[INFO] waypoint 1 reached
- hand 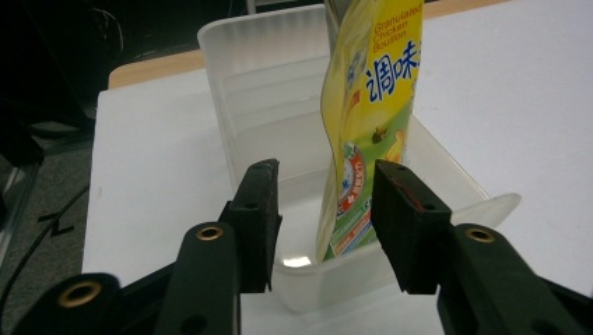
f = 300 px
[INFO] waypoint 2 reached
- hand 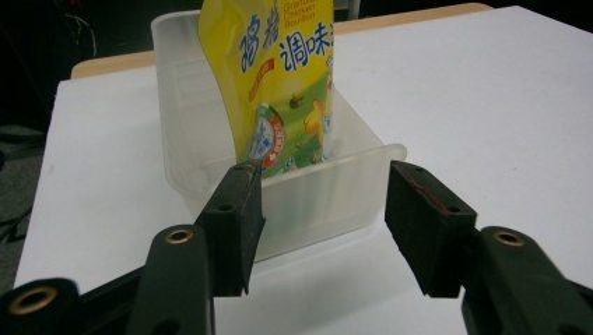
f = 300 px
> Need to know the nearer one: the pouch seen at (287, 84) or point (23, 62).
The pouch seen at (287, 84)
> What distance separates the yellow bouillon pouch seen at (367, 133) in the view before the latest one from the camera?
6.2 inches
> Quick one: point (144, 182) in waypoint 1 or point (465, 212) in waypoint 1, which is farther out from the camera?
Point (144, 182) in waypoint 1
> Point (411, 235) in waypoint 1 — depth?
3.0 inches
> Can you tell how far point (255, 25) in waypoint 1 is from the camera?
10.5 inches
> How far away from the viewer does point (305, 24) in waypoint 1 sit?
11.0 inches
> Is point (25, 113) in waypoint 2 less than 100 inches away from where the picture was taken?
Yes
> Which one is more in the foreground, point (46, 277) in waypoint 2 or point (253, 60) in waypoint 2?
Point (253, 60) in waypoint 2
